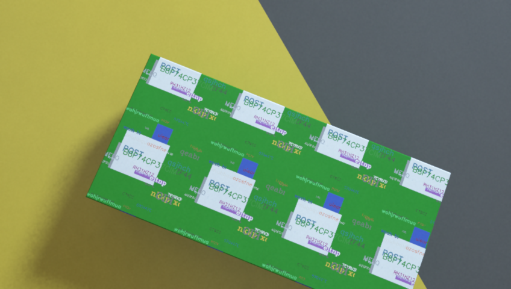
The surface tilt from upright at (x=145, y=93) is 90°.
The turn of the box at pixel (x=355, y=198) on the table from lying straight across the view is 22°.
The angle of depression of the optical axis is 83°.
